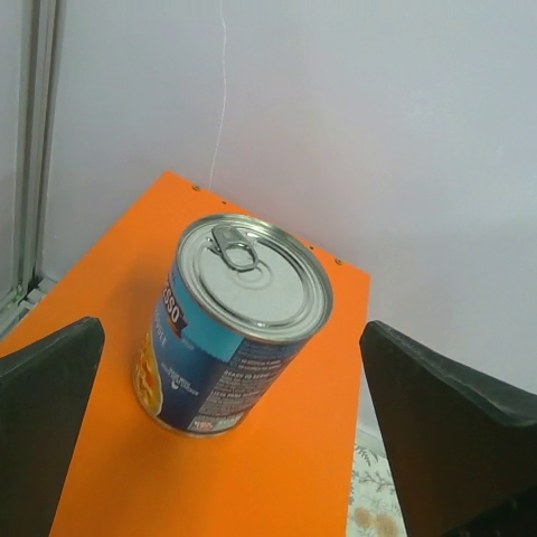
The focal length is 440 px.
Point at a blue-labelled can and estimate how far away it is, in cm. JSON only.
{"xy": [246, 297], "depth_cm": 21.0}
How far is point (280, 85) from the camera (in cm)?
43.7
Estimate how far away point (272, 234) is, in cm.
24.8
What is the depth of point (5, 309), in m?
0.699
